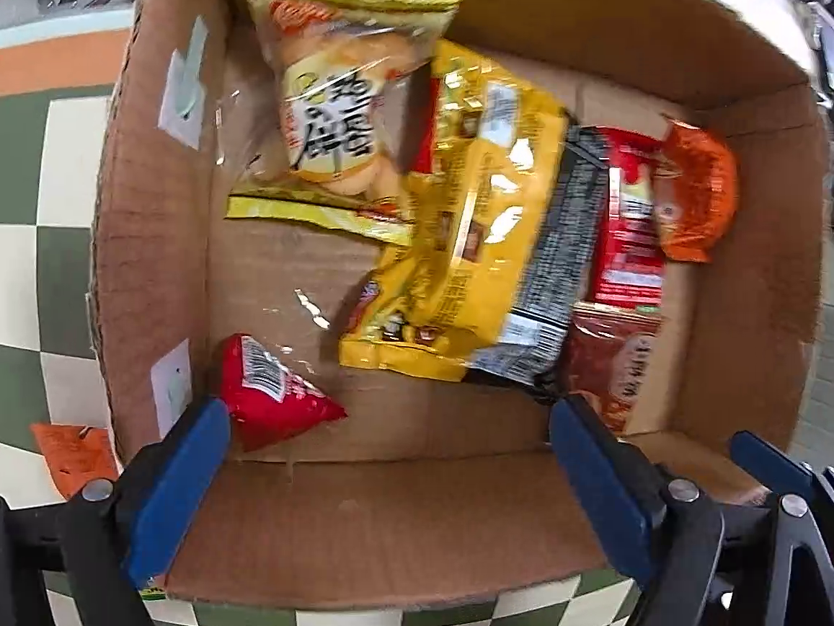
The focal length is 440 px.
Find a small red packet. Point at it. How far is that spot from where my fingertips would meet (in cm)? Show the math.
Where the fingertips would meet: at (386, 389), depth ≈ 13.1 cm
Small red packet: at (269, 400), depth ≈ 18.1 cm
Ahead = object depth − fingertip depth = 18.1 − 13.1 = 5.0 cm
Right of the fingertips ≈ -5.0 cm
Down from the fingertips ≈ 2.0 cm
Straight-line distance = √(ahead² + right² + down²) = √(5.0² + (-5.0)² + 2.0²) = 7.3 cm
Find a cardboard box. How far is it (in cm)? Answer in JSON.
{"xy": [438, 495], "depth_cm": 20.3}
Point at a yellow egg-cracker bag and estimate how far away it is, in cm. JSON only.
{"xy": [338, 48], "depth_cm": 15.7}
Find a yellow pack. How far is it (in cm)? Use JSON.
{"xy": [434, 302], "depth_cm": 19.0}
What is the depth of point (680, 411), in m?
0.267
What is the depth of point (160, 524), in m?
0.071
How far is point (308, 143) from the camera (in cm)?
16.5
